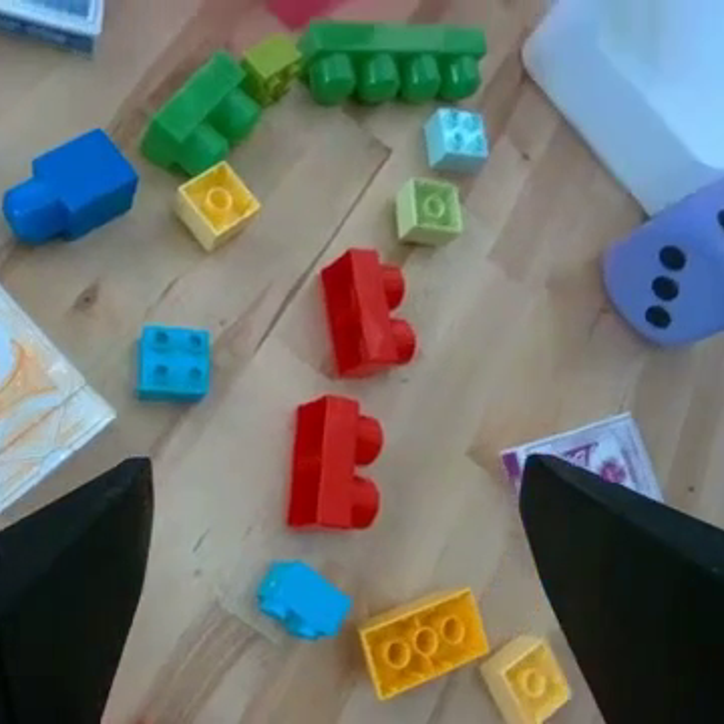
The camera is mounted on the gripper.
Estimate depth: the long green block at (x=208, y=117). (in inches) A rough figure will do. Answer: 14 inches
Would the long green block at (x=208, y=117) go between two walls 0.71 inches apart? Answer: No
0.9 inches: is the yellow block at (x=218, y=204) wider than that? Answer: Yes
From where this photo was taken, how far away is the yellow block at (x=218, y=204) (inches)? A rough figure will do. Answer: 13 inches
